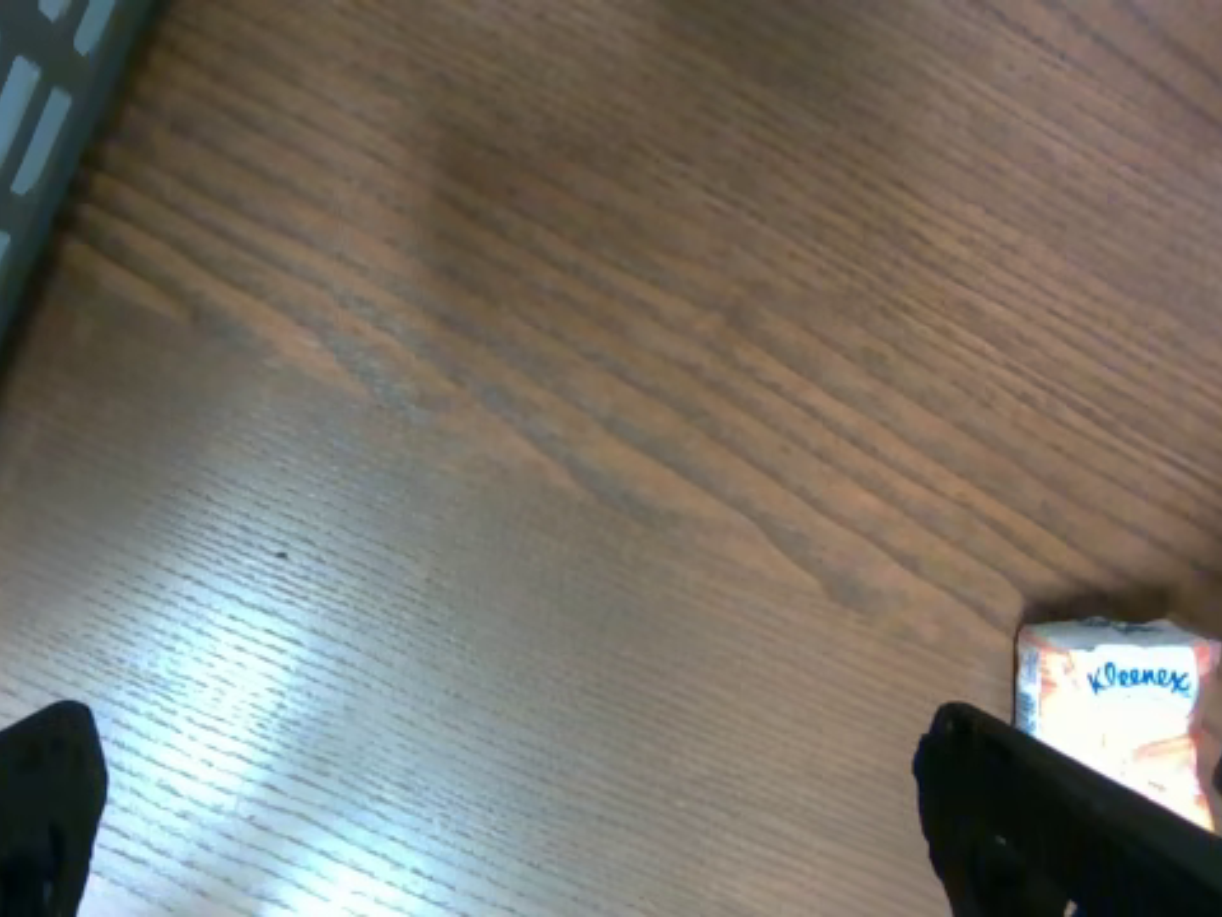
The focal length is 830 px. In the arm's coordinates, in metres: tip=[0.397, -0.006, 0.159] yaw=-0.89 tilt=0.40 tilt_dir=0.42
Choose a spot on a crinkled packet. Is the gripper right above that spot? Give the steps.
Crinkled packet: at (1111, 676)
Going straight down, the gripper lands at: (443, 531)
Error right in the picture ~ 0.213 m
Error up in the picture ~ -0.045 m
Picture right, in the arm's axes = (cos(yaw), sin(yaw)) = (cos(-0.89), sin(-0.89)) = (0.629, -0.777)
Picture up, in the arm's axes = (-sin(yaw), cos(yaw)) = (0.777, 0.629)
Move = error right * picture right + error up * picture up = 0.213 * (0.629, -0.777) + (-0.045) * (0.777, 0.629) = (0.099, -0.194) m
Target = tip + move = (0.397, -0.006) + (0.099, -0.194) = (0.496, -0.200) m
Length of the move = sqrt(0.099**2 + (-0.194)**2) = 0.218 m
Lined up (within 0.02 m)? 0.218 >= 0.02, so no
